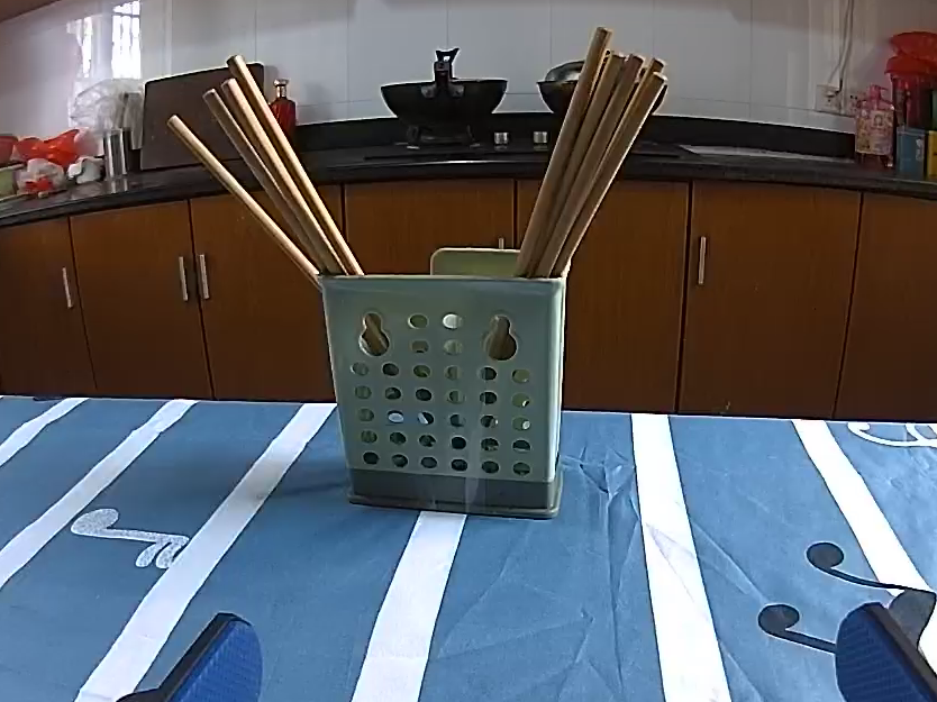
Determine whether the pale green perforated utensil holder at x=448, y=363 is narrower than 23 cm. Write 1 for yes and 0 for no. 1
